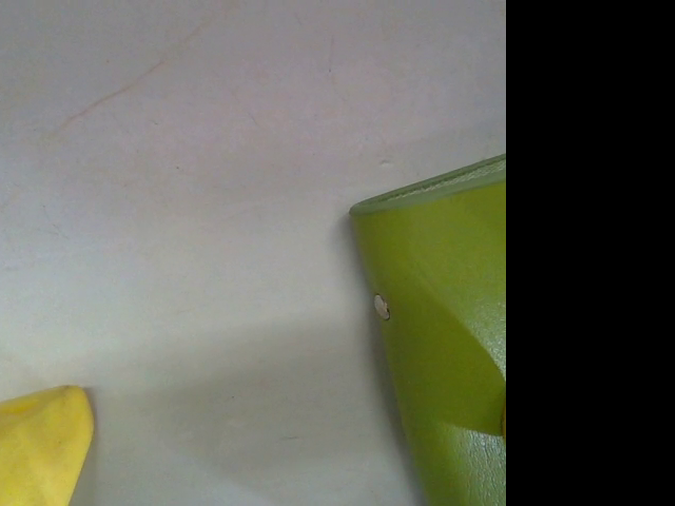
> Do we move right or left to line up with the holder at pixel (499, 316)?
Right.
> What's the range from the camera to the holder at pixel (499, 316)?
8.8 centimetres.
